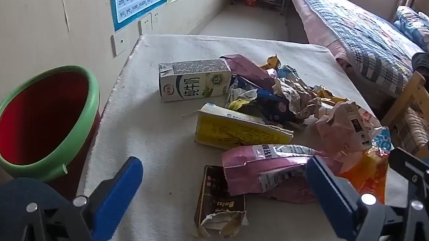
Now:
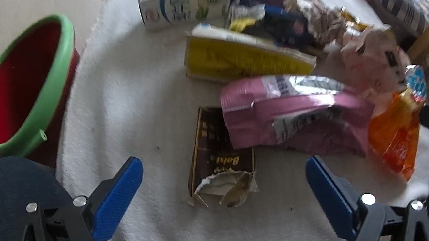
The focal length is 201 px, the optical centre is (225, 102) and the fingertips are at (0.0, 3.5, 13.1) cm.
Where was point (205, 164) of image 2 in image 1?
[209, 205]
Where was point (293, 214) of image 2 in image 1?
out of view
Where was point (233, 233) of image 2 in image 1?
out of view
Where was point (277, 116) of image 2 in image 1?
[263, 172]
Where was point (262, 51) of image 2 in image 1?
[253, 126]
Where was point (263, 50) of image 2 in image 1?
[254, 125]
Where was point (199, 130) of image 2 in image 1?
[205, 181]
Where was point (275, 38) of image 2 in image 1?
[264, 115]
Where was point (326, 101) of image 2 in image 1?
[300, 161]
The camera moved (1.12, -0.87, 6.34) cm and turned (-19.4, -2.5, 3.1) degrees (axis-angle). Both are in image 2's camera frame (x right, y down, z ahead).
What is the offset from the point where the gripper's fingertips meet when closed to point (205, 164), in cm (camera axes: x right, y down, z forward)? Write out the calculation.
In image 1: (209, 205)
Lens distortion: too large to triangulate
Depth by eye: about 14.8 cm
Right of the camera: about -1.5 cm
Down from the camera: about 4.8 cm
Offset = (right, down, depth) - fingertips = (-1.5, 4.8, 14.8) - (0.0, 3.5, 13.1) = (-1.5, 1.3, 1.7) cm
Would closing now pinch that exact spot? maybe
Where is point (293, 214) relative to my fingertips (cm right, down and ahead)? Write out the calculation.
In image 1: out of view, so can't triangulate
Depth by eye: about 15.1 cm
Right of the camera: about 6.1 cm
Down from the camera: about 10.0 cm
Offset = (right, down, depth) - fingertips = (6.1, 10.0, 15.1) - (0.0, 3.5, 13.1) = (6.1, 6.5, 2.0) cm
Would closing now pinch that exact spot? no
